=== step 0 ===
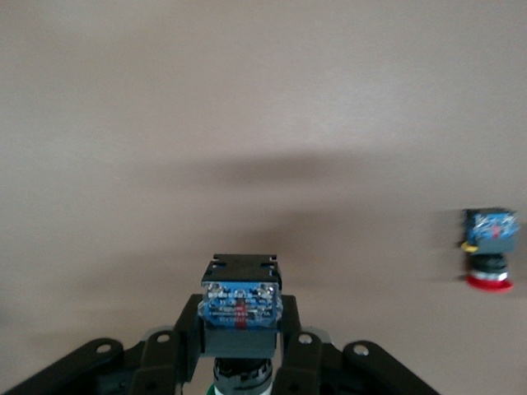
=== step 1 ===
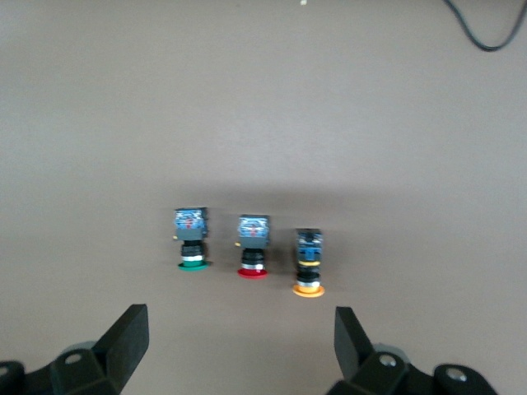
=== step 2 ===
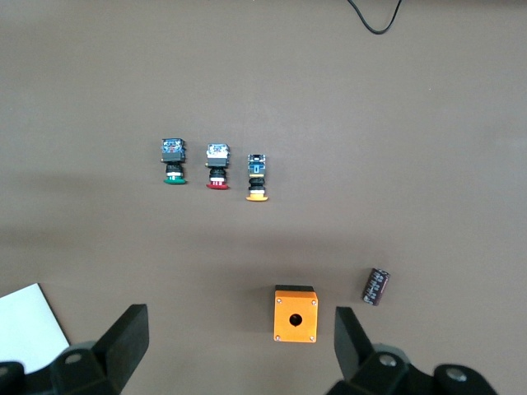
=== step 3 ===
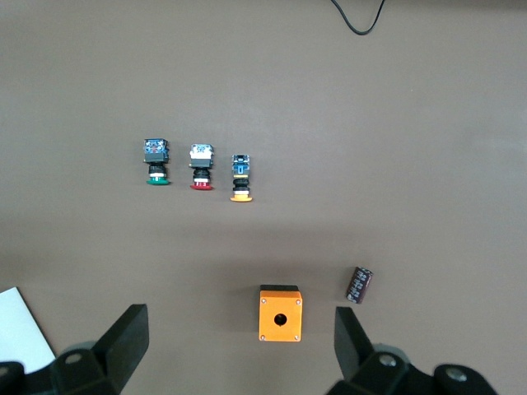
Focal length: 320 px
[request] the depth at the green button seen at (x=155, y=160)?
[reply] 21.5 inches
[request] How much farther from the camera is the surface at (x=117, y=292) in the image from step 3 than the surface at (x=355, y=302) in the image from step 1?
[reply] 7.0 inches
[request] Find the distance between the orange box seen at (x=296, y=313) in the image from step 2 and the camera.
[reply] 21.1 inches
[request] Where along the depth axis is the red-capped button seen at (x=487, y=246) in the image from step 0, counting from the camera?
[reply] 11.6 inches
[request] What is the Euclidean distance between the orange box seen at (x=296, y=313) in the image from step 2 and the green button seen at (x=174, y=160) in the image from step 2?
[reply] 13.2 inches
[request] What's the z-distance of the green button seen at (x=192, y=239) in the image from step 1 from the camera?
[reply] 15.7 inches
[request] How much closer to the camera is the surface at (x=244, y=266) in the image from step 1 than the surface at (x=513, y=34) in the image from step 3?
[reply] 6.6 inches
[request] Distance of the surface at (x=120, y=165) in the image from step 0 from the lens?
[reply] 14.1 inches
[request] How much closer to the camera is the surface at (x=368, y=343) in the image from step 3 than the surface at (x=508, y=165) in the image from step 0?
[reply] 7.5 inches
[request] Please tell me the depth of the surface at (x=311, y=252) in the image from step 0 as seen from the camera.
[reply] 13.7 inches
